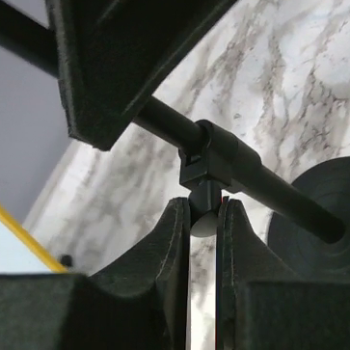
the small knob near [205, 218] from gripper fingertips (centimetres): 1.4
